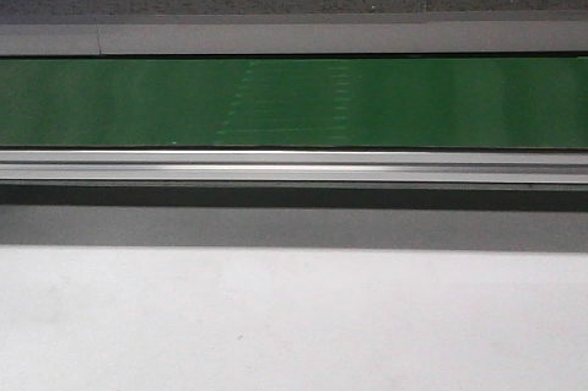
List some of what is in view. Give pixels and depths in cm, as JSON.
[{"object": "aluminium conveyor side rail", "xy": [249, 167], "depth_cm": 36.7}, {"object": "green conveyor belt", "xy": [567, 103], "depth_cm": 40.4}]
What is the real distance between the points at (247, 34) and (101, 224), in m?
0.335
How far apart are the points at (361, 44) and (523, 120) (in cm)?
33.4
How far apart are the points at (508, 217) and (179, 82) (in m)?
0.253
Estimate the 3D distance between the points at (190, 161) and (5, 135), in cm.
11.7
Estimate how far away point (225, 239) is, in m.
0.387
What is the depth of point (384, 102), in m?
0.411
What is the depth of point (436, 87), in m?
0.430
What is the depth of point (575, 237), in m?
0.382
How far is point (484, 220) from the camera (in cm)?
40.2
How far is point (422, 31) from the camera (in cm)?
68.0
